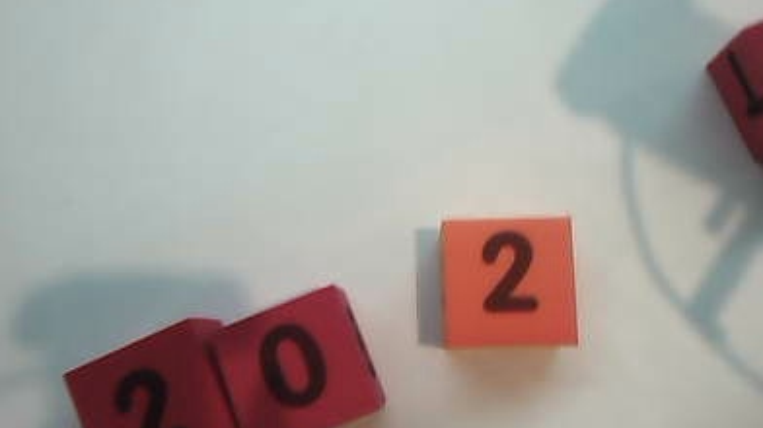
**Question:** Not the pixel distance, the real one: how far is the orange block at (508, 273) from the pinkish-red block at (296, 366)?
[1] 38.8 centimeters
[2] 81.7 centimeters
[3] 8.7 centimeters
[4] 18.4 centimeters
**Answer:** [3]

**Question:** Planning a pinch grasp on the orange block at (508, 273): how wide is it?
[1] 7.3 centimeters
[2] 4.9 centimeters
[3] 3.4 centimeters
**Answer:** [2]

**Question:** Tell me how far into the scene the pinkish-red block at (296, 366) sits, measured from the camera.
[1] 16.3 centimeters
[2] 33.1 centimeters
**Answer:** [2]

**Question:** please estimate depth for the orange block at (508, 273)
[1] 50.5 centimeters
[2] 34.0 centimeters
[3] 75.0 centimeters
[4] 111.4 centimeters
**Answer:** [2]

